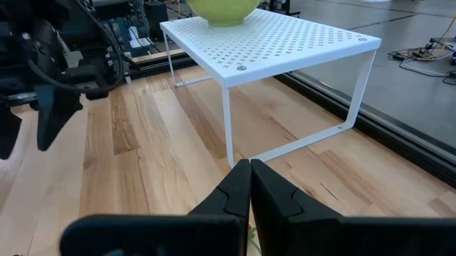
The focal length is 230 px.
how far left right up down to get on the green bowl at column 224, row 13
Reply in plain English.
The gripper is lined up with the green bowl once it moves 1.9 cm to the left and 10.0 cm up.
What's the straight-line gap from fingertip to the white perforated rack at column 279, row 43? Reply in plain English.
The gap from the gripper tips to the white perforated rack is around 23.6 cm.
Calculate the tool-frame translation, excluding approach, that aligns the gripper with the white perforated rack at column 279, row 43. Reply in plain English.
The in-plane displacement from the gripper axis to the white perforated rack at column 279, row 43 amounts to 5.5 cm to the right and 5.4 cm up.
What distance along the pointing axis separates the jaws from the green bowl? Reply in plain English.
The remaining forward travel before the fingers are even with the green bowl is 31.4 cm.
